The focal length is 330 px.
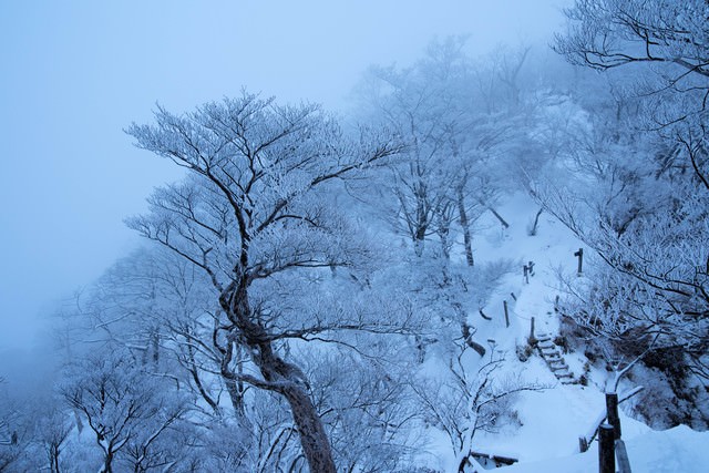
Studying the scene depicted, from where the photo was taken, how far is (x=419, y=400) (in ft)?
24.0

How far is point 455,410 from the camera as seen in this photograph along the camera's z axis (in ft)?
22.1

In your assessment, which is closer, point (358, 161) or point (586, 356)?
point (358, 161)

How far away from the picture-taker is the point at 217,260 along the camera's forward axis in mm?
4531

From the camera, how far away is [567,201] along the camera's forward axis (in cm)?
396

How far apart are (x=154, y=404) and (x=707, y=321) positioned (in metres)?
11.2

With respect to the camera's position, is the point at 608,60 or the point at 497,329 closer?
the point at 608,60

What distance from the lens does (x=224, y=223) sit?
5.43 metres

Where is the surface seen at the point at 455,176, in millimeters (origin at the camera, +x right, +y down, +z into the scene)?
(3110, -1836, 10102)

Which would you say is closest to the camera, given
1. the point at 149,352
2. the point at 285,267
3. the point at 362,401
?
the point at 285,267

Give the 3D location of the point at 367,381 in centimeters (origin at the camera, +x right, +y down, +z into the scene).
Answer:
(27, 310, 704)

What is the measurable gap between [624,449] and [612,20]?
15.6 ft

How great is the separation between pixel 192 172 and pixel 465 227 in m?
9.06

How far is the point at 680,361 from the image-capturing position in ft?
24.9

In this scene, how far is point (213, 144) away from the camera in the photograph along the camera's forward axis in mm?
4102

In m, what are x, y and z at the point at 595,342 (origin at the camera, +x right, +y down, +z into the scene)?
(6.14, 2.71, 8.38)

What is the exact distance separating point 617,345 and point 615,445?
632cm

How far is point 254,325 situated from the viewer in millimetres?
4719

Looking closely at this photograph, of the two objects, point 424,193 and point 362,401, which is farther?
point 424,193

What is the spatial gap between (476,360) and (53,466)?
41.8ft

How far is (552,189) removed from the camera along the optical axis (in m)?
4.08

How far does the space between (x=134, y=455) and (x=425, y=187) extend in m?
10.6

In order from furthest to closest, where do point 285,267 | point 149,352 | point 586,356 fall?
1. point 149,352
2. point 586,356
3. point 285,267
